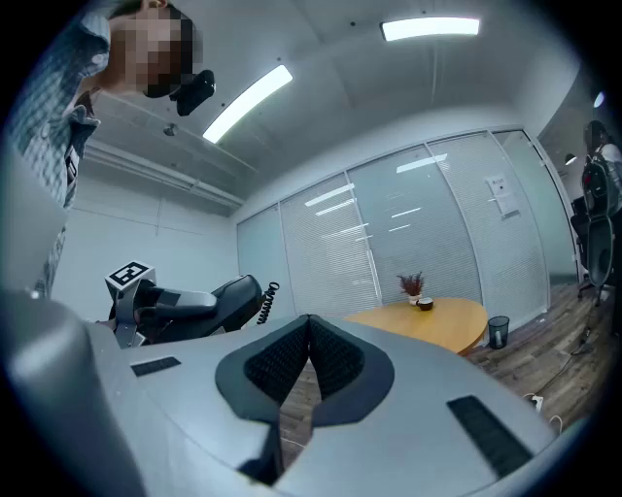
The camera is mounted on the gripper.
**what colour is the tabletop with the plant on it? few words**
yellowish wood brown

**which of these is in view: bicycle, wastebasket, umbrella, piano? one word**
wastebasket

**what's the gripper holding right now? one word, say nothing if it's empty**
nothing

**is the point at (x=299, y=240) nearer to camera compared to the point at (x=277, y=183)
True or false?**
true

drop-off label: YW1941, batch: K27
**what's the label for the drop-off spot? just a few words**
YW1941

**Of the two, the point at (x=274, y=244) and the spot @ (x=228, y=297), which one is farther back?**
the point at (x=274, y=244)

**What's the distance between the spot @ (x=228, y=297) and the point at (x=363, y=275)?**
1.45 m

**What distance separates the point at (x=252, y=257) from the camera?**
2.24 m

